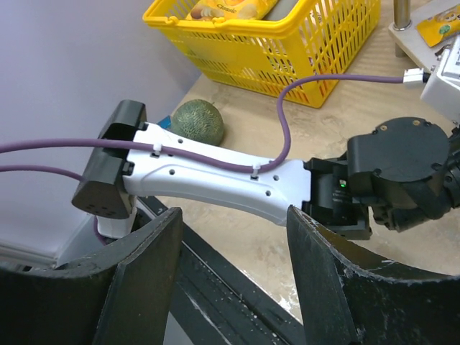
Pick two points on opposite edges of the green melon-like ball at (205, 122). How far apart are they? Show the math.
Physical size ≈ 11.3 cm
Edges: (175, 112), (224, 128)
Size in pixels = √((224 − 175)² + (128 − 112)²) = 52 px
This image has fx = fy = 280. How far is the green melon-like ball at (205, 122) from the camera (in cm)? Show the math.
Depth = focal length × physical size ÷ size in pixels = 280 × 11.3 ÷ 52 = 60.8 cm
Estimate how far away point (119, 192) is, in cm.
26.4
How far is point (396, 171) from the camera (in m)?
0.201
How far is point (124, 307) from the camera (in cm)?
7.2
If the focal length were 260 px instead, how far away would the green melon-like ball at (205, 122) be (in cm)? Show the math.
Depth = focal length × physical size ÷ size in pixels = 260 × 11.3 ÷ 52 = 56.5 cm
